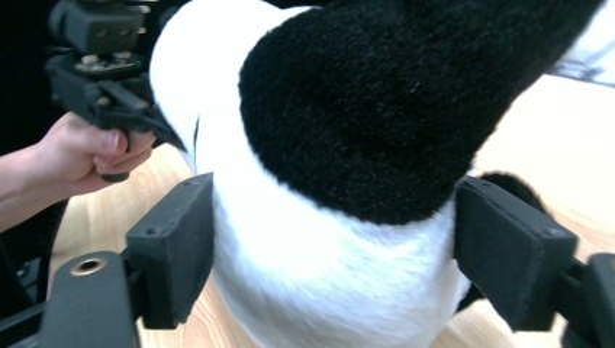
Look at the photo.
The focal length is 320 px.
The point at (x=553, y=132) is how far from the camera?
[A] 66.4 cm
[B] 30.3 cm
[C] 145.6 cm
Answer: B
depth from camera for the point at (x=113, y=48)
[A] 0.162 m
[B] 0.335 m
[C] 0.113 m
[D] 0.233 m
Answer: D
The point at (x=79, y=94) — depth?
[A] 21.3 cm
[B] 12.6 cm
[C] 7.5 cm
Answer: A
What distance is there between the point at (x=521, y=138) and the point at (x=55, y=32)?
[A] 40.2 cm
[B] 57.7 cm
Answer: A
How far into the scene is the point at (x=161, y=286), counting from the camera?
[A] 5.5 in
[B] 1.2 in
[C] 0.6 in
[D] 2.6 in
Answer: D
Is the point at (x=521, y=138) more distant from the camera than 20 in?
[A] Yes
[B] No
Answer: B
